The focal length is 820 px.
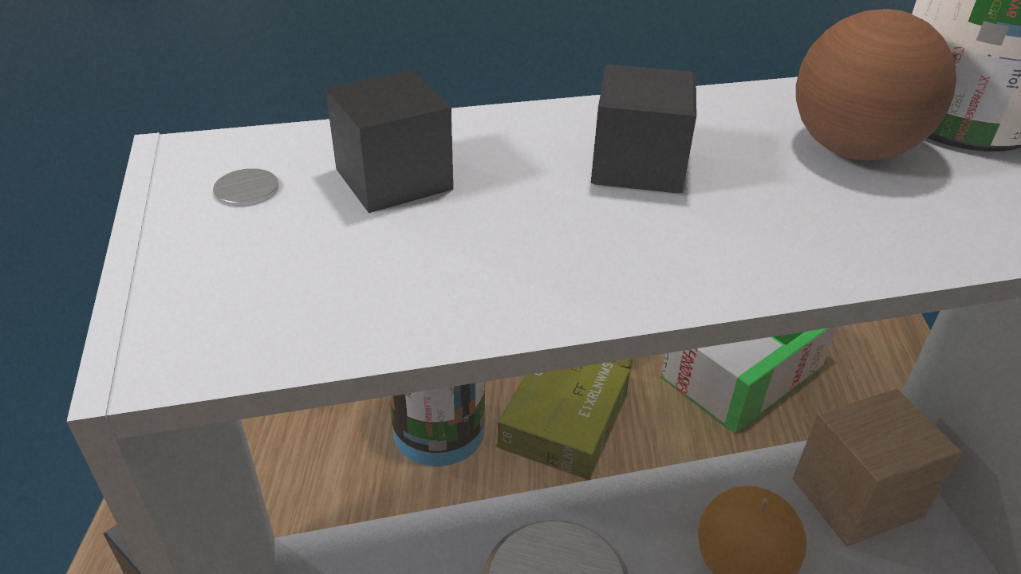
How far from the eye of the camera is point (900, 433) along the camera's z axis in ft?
1.659

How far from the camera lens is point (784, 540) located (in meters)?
0.463

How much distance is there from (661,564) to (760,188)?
28.8 cm

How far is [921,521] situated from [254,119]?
6.855 feet

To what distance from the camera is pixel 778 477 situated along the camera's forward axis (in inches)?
22.10

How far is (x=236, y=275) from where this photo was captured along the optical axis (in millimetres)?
265

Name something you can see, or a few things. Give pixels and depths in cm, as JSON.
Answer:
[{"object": "coin", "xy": [246, 187], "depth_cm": 30.1}, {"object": "box", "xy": [564, 415], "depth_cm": 57.7}]

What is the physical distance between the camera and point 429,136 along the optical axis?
28.7 centimetres

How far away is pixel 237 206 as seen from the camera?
0.967ft

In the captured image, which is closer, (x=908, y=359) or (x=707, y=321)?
(x=707, y=321)

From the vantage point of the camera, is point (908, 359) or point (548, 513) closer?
point (548, 513)

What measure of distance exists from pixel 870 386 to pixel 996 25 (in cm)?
39.6

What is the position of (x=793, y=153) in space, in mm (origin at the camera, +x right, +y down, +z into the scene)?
(115, -54, 333)

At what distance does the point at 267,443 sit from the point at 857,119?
1.485ft

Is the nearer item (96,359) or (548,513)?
(96,359)

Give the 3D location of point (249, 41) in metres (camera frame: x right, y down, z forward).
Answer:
(-0.858, -0.809, 2.683)

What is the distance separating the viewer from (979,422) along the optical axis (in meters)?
0.507

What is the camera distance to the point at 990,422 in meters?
0.499
